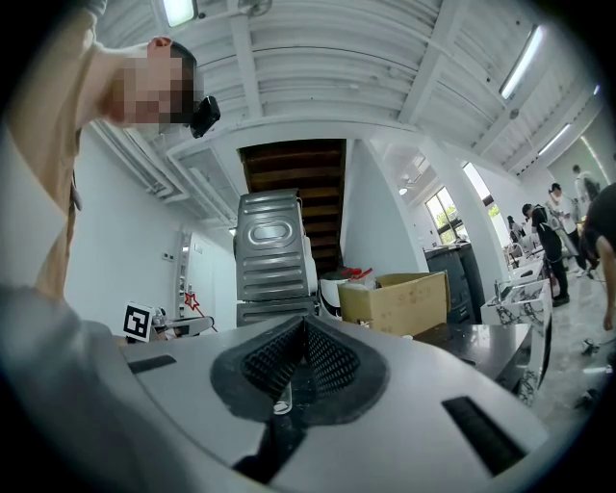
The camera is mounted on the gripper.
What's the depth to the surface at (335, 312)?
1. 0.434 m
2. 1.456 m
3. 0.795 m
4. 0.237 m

2

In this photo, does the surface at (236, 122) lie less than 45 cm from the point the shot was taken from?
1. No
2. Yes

1

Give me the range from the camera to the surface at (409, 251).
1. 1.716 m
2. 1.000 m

2

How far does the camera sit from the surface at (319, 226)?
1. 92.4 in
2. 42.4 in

1

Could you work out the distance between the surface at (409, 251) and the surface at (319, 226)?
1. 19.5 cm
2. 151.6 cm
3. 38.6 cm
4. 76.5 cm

2

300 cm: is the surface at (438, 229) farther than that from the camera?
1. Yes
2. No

1

